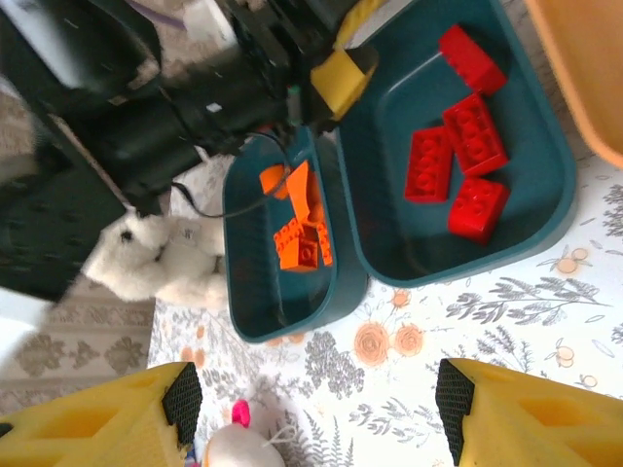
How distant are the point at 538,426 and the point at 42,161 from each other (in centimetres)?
23.2

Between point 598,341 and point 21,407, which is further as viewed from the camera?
point 21,407

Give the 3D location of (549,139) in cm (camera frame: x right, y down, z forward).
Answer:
(17.8, -7.1, 28.5)

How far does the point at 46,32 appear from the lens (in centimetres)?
17.4

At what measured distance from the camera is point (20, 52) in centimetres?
17.5

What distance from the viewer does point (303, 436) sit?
40.0 cm

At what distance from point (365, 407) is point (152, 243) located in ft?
0.99

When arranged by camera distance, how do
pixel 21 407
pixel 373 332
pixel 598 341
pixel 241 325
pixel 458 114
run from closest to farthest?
pixel 598 341 < pixel 458 114 < pixel 373 332 < pixel 241 325 < pixel 21 407

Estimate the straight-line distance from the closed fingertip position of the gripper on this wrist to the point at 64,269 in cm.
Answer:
17.1

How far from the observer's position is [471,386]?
0.08 metres

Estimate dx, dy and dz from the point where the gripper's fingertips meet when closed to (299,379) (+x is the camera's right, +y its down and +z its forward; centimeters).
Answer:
(-1.8, 12.8, 32.8)

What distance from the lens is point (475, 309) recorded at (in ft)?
1.00

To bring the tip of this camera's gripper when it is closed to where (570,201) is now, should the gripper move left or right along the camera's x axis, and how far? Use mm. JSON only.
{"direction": "right", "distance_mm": 146}

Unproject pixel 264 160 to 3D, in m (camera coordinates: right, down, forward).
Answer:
(-0.065, -0.095, 0.494)

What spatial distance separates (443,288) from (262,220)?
0.27m

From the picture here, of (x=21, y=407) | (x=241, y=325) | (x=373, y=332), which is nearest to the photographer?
(x=373, y=332)

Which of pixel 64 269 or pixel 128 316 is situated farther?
pixel 128 316

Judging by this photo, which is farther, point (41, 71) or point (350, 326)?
point (350, 326)

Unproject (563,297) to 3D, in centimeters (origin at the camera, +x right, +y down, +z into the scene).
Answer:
(17.4, 4.5, 26.3)

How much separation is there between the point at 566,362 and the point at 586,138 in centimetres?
14.7

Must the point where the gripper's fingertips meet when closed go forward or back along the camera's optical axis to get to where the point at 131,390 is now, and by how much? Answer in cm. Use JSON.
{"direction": "back", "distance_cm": 1.9}

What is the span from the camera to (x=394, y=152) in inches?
15.39

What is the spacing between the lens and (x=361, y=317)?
0.38 m

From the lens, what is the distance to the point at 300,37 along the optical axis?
20.1cm

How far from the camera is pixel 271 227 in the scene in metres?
0.51

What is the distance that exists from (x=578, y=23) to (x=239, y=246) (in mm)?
387

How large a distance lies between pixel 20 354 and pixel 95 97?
62.1 cm
